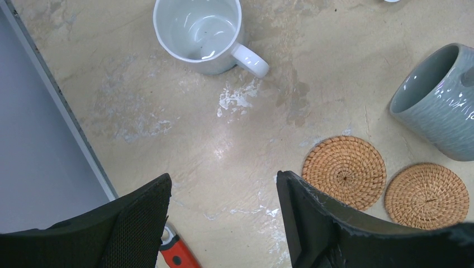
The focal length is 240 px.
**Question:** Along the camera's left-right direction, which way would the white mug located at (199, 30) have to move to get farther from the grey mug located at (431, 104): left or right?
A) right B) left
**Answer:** B

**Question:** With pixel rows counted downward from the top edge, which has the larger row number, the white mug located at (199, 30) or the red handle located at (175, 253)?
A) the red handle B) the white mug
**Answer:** A

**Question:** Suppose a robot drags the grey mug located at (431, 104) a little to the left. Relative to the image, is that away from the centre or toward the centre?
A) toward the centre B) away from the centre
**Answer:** A

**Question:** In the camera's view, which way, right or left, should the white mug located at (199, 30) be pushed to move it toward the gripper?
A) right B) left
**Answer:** A

